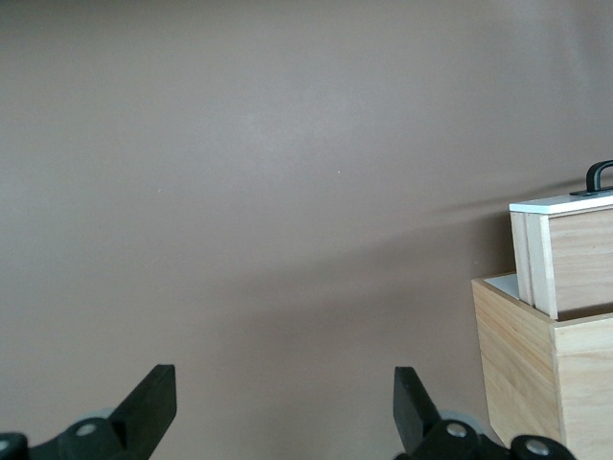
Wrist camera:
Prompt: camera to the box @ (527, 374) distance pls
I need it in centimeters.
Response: Roughly 45.6 cm

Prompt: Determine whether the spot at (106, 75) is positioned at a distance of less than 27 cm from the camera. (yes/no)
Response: No

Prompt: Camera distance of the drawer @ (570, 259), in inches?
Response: Roughly 17.0 in

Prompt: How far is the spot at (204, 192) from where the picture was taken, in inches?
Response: Roughly 22.0 in

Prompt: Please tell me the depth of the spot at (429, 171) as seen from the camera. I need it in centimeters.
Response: Roughly 55.6 cm

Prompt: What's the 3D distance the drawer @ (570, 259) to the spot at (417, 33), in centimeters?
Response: Roughly 36.5 cm

